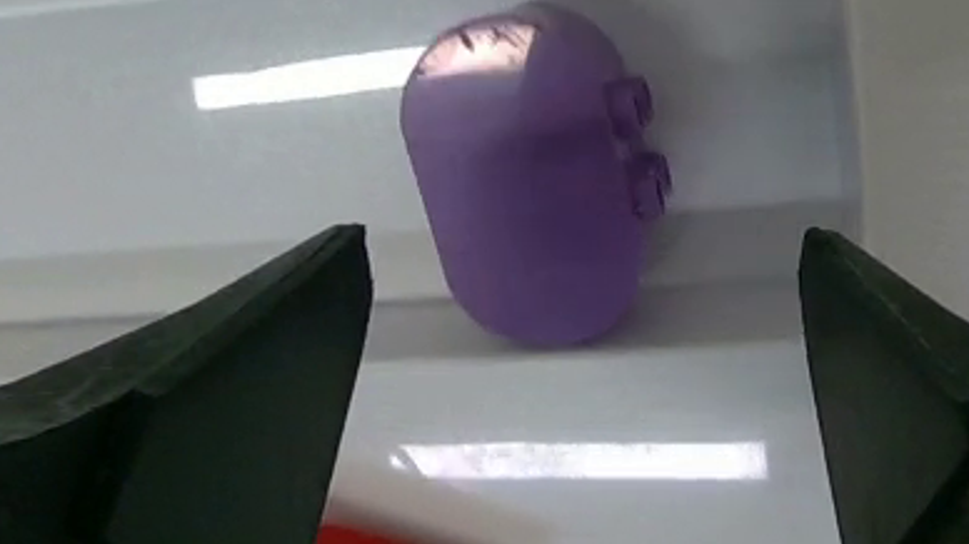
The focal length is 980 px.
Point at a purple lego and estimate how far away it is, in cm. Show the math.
Position in the image: (543, 185)
Edges: (499, 16), (591, 337)
Apparent span = √((591 − 499)² + (337 − 16)²) = 334 px
Actual span ≈ 6.1 cm
Depth = focal length × actual span / apparent span = 980 × 6.1 / 334 = 17.9 cm
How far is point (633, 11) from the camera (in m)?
0.202
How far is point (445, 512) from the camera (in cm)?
22.9
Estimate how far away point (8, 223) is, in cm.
23.0
